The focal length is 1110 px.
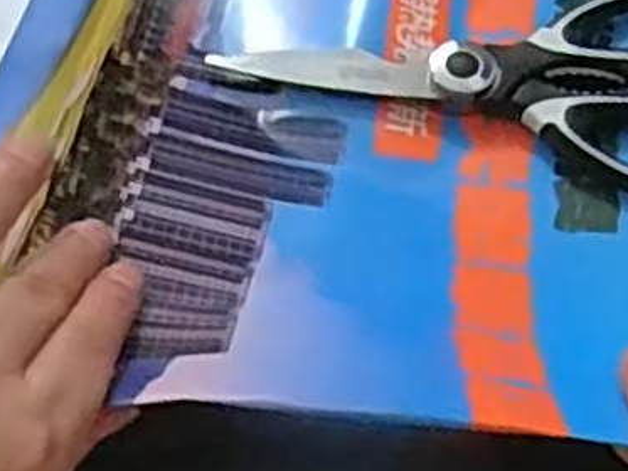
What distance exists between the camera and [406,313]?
342mm

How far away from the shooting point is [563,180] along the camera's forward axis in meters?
0.379

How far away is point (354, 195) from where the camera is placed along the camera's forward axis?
0.376 m

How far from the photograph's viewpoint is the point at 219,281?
13.47 inches

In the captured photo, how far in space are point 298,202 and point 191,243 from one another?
41mm

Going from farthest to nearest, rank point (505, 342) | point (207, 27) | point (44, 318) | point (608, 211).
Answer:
1. point (207, 27)
2. point (608, 211)
3. point (505, 342)
4. point (44, 318)

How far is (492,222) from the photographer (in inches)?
14.65

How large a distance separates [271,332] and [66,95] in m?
0.115

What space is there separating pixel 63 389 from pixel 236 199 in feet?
0.388

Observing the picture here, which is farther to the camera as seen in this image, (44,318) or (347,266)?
(347,266)

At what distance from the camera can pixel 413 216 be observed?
1.224 feet

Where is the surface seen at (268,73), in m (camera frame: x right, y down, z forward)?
(-0.016, -0.058, 0.401)

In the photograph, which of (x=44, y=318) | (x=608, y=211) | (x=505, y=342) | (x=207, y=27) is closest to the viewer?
(x=44, y=318)

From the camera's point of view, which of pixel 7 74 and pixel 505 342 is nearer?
pixel 505 342

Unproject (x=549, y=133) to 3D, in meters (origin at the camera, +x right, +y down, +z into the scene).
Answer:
(0.082, -0.036, 0.382)

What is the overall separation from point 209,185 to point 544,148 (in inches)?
4.61

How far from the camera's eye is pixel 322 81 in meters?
0.396

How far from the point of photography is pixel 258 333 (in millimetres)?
321

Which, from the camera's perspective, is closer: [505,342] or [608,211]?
[505,342]

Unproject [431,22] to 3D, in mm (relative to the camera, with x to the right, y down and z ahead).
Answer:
(44, -80, 412)

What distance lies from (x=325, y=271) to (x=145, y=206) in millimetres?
60

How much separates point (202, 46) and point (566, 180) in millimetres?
140

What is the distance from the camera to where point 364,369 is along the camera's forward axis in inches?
12.03
